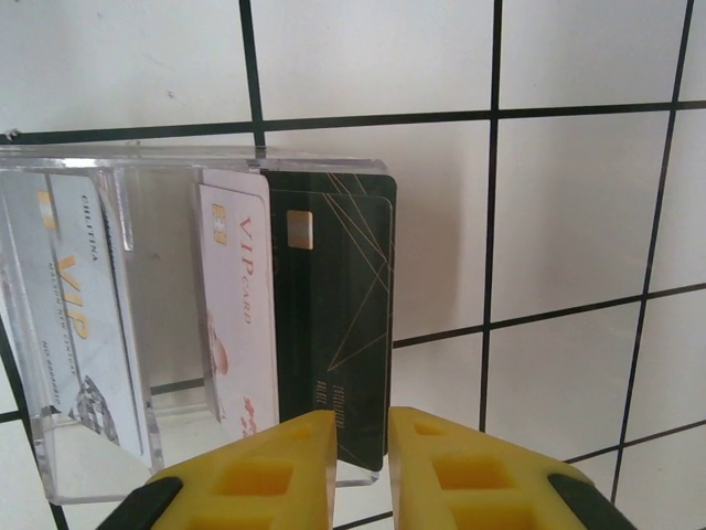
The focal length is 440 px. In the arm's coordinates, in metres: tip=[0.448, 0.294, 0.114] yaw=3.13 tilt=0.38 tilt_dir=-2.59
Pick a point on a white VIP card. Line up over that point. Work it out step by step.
White VIP card: pixel (236, 243)
Going straight down, the gripper lands at: (315, 350)
Gap right in the image ≈ -0.020 m
Gap up in the image ≈ 0.035 m
Image right, in the arm's axes = (cos(yaw), sin(yaw)) = (cos(3.13), sin(3.13)) = (-1.000, 0.012)
Image up, in the arm's axes = (-sin(yaw), cos(yaw)) = (-0.012, -1.000)
Move = gap right × image right + gap up × image up = -0.020 × (-1.000, 0.012) + 0.035 × (-0.012, -1.000) = (0.020, -0.035) m
Target = tip + move = (0.448, 0.294) + (0.020, -0.035) = (0.468, 0.259) m
Length of the move = √(0.020² + (-0.035)²) = 0.040 m
Lined up before moving (within 0.02 m)? 0.040 ≥ 0.02, so no
